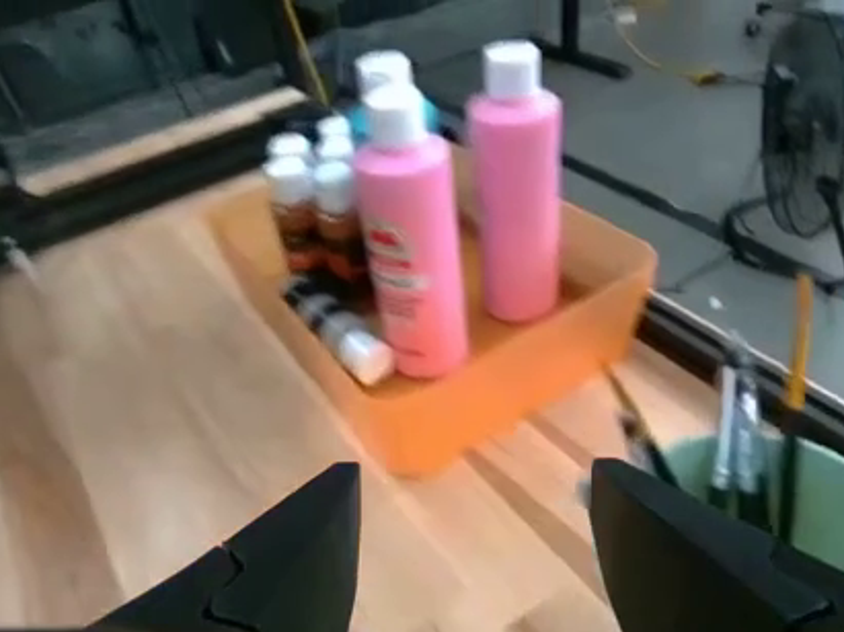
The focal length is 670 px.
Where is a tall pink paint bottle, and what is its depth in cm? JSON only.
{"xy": [403, 156], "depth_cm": 31.7}
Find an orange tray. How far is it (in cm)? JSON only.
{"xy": [417, 419], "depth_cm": 31.8}
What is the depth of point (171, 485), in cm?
36.7
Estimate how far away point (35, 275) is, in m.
0.551
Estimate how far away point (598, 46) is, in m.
3.135
